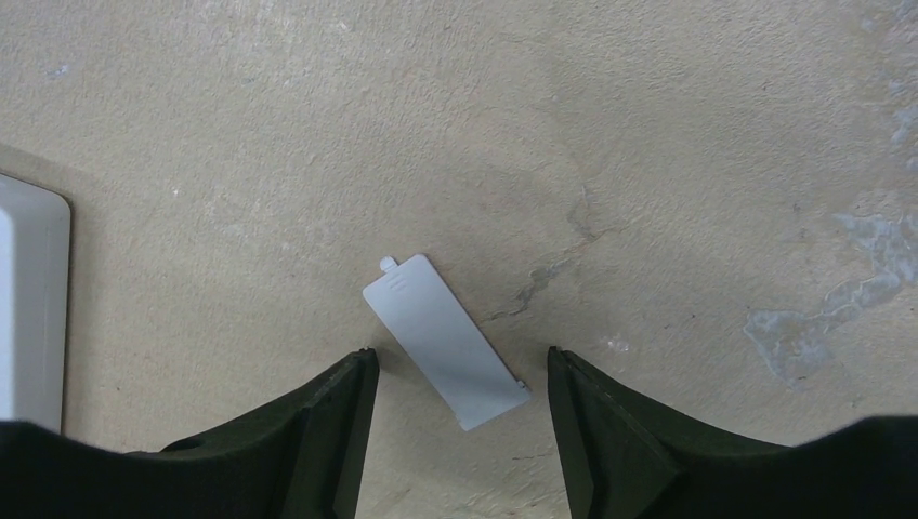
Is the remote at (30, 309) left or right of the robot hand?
It's left for the remote at (30, 309).
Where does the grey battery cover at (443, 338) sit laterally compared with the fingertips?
0.6 cm to the left or so.
